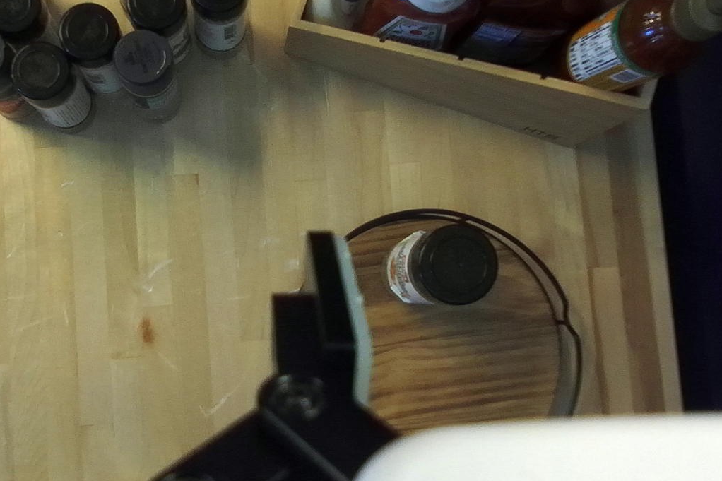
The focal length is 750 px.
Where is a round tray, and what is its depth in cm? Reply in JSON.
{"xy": [467, 356], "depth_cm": 62.3}
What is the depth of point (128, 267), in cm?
64.1
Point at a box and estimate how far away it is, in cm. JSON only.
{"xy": [557, 110], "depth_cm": 59.2}
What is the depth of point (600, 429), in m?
0.080
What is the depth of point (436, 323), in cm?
62.3
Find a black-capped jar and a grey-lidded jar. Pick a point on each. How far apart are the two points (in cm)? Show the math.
Black-capped jar: pixel (90, 30), depth: about 54.6 cm
Grey-lidded jar: pixel (142, 49), depth: about 54.2 cm
Offset in the image plane: about 4.1 cm
Depth offset = 54.6 - 54.2 = 0.4 cm
Straight-line distance = sqrt(offset in the image plane^2 + depth offset^2) = sqrt(4.1^2 + 0.4^2) = 4.1 cm
